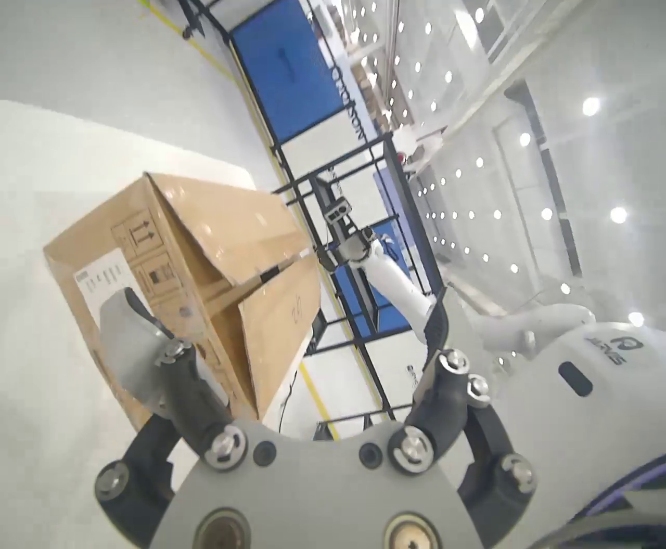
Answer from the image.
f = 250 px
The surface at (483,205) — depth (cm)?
Close to 521.1 cm.
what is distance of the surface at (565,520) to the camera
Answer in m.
Around 0.260 m.
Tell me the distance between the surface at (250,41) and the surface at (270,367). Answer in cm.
About 405.3 cm apart.
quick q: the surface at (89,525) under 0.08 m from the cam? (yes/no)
no
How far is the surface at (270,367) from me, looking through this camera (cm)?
Maybe 26.1 cm.
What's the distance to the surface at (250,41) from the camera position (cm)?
287.8 cm, roughly.
